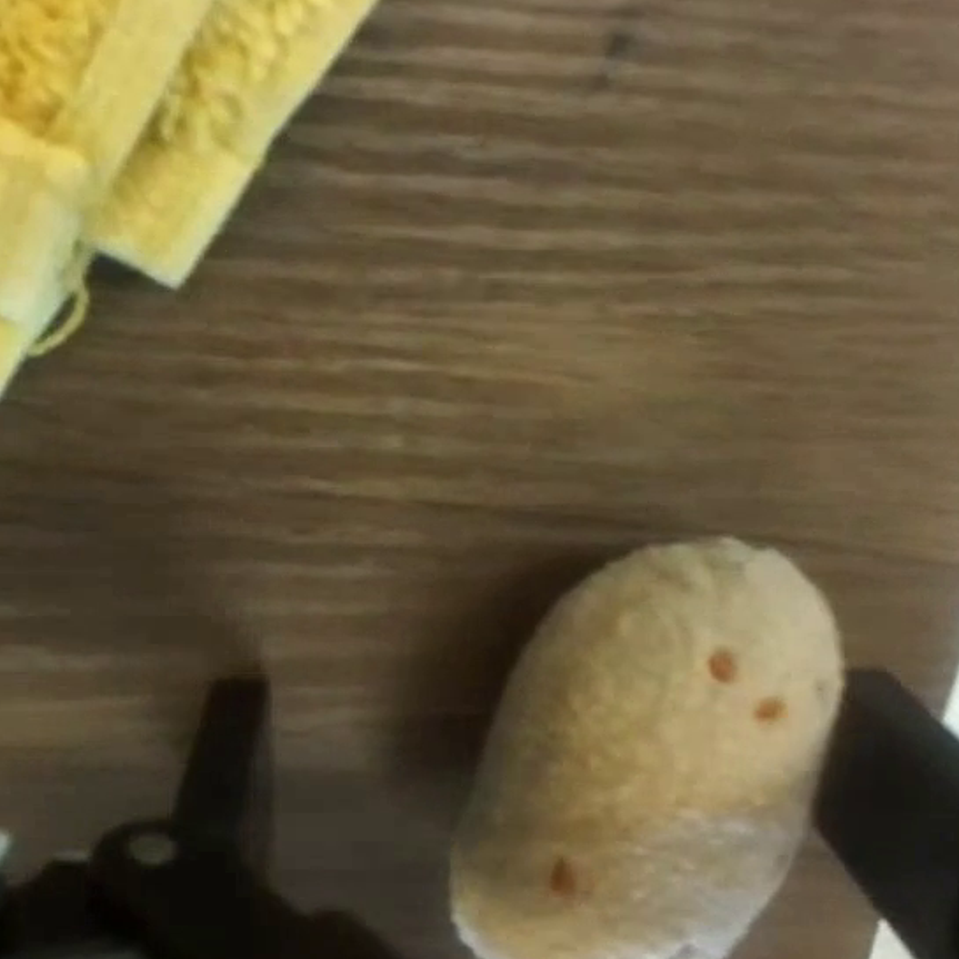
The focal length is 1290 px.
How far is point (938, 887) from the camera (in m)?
0.134
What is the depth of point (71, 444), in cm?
14.6
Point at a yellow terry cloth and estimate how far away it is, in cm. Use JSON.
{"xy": [263, 67], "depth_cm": 12.9}
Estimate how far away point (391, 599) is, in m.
0.162
